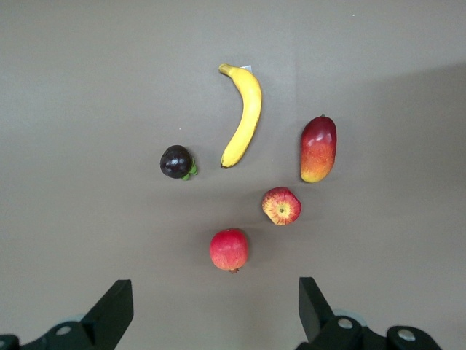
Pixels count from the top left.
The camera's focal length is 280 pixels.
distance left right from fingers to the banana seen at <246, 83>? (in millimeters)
30 mm right
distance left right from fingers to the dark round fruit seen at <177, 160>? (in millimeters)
95 mm left
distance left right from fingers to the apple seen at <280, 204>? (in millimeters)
91 mm right
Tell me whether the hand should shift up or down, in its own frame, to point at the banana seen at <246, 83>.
Up
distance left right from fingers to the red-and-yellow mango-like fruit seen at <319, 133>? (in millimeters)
154 mm right
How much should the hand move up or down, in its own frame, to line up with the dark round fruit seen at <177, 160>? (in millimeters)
64 mm up
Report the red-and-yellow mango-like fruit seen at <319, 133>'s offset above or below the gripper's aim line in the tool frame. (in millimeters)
111 mm up
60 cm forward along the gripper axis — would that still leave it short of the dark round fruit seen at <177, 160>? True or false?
False
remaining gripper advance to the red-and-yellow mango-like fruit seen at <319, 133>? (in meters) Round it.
Around 0.33 m
